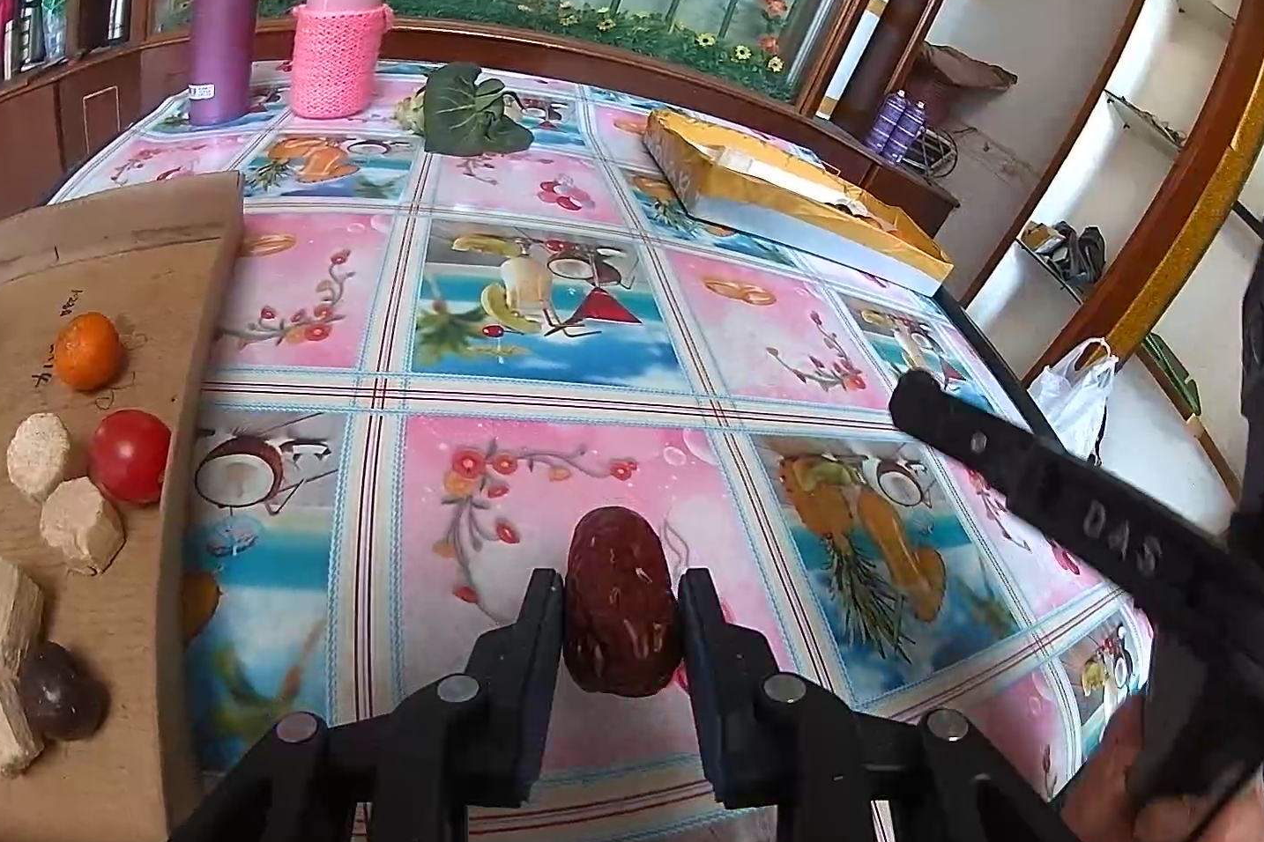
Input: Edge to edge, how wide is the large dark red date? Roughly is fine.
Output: 2 cm
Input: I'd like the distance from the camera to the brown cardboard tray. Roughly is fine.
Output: 12 cm
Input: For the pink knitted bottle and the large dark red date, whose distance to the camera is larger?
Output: the pink knitted bottle
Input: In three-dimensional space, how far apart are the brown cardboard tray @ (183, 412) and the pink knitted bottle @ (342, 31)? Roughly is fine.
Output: 37 cm
